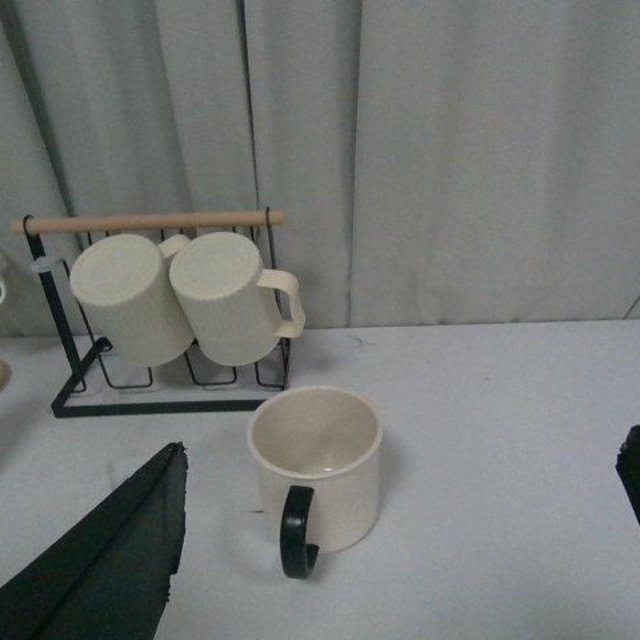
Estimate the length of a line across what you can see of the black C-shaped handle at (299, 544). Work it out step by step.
True size ≈ 5.8 cm
Opposite edges: (299, 486), (299, 579)
Apparent size = 579 - 486 = 93 px
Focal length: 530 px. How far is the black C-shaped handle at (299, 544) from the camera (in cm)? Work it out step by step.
Depth = focal length · true size / apparent size = 530 · 5.8 / 93 = 33.1 cm
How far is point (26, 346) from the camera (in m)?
0.626
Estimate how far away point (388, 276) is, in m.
0.589
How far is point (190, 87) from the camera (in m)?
0.456
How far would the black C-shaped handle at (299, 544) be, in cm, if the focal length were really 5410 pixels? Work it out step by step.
Depth = focal length · true size / apparent size = 5410 · 5.8 / 93 = 337.4 cm
